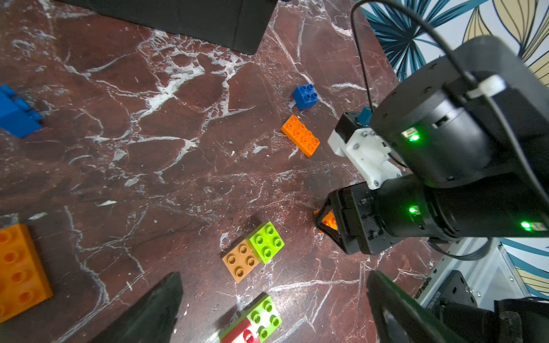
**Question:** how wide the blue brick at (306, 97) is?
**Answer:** 0.036 m.

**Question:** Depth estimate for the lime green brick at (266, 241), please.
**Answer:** 0.220 m.

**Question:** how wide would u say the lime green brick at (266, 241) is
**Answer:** 0.033 m.

